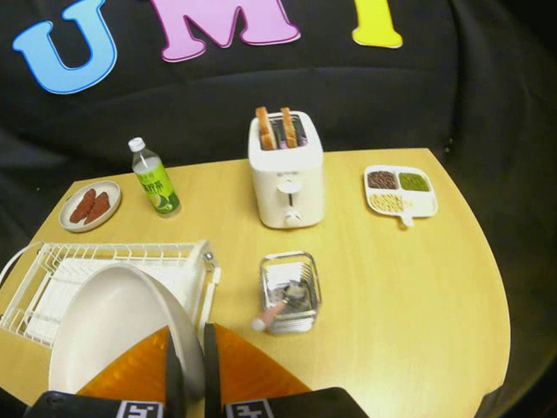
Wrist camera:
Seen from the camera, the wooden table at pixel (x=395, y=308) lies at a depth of 15.5 inches.
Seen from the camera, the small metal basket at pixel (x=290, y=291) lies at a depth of 16.1 inches.
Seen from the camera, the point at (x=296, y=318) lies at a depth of 13.7 inches.
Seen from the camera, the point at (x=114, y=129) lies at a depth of 27.1 inches.
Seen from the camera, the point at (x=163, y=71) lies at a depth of 23.3 inches.
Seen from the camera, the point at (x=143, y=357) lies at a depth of 3.6 inches.
